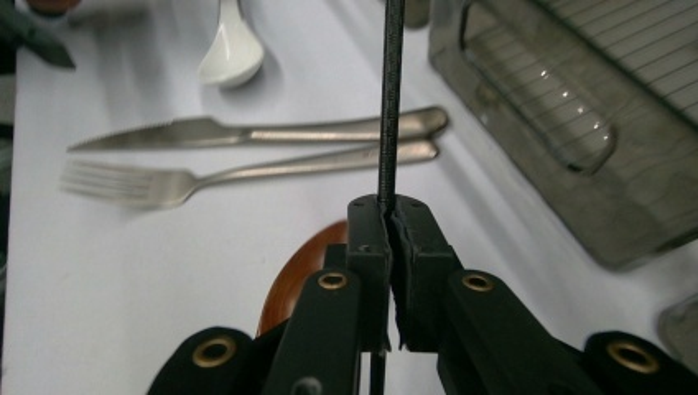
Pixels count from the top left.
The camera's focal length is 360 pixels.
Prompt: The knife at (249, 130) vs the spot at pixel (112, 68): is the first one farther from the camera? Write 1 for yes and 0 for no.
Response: 0

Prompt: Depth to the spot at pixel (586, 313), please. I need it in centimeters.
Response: Along the camera's viewing axis, the spot at pixel (586, 313) is 14.0 centimeters out.

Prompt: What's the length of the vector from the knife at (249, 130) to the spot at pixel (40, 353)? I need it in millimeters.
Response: Measured point to point, the knife at (249, 130) and the spot at pixel (40, 353) are 147 millimeters apart.

